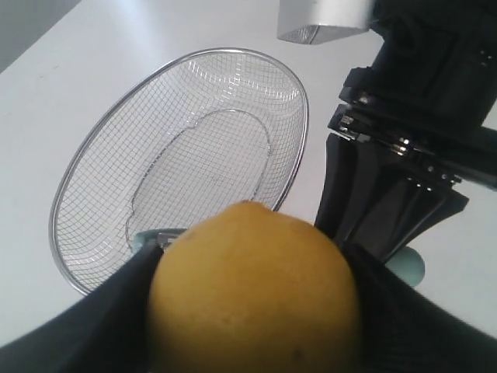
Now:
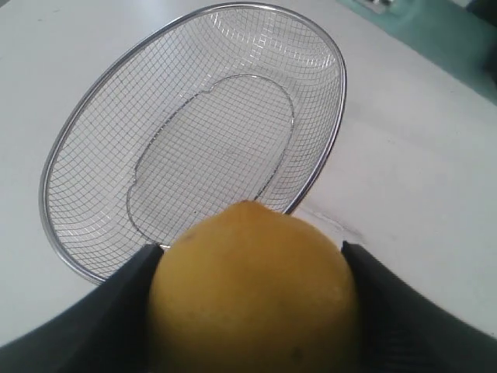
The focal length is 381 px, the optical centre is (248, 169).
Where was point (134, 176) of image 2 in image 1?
[131, 208]
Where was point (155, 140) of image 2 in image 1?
[148, 174]
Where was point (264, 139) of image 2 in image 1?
[244, 165]
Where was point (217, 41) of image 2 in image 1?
[197, 83]
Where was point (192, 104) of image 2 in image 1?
[179, 140]
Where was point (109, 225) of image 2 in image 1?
[111, 254]
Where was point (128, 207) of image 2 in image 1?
[127, 236]
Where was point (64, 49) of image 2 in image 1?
[64, 100]
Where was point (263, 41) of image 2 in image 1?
[238, 79]
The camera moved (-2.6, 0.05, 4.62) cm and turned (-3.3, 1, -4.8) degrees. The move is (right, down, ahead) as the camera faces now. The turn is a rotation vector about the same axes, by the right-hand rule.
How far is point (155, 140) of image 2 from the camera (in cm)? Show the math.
Same point in image 1: (148, 174)
Lens distortion: small
Without the rotation = (148, 174) rotated by (3.3, -1, 4.8) degrees = (142, 143)
Parallax in x = 142 − 155 = -13 px
Pixels from centre = 142 − 248 = -106 px
Depth = (focal length × move right − pixels from centre × move ahead) ÷ parallax = (381 × (-2.6) − (-106) × 4.62) ÷ (-13) = (-990.6 − (-489.72)) ÷ (-13) = -500.88 ÷ (-13) = 38.5 cm
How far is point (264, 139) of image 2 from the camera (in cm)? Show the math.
Same point in image 1: (244, 165)
Lens distortion: small
Without the rotation = (244, 165) rotated by (3.3, -1, 4.8) degrees = (239, 142)
Parallax in x = 239 − 264 = -25 px
Pixels from centre = 239 − 248 = -9 px
Depth = (focal length × move right − pixels from centre × move ahead) ÷ parallax = (381 × (-2.6) − (-9) × 4.62) ÷ (-25) = (-990.6 − (-41.58)) ÷ (-25) = -949.02 ÷ (-25) = 38.0 cm
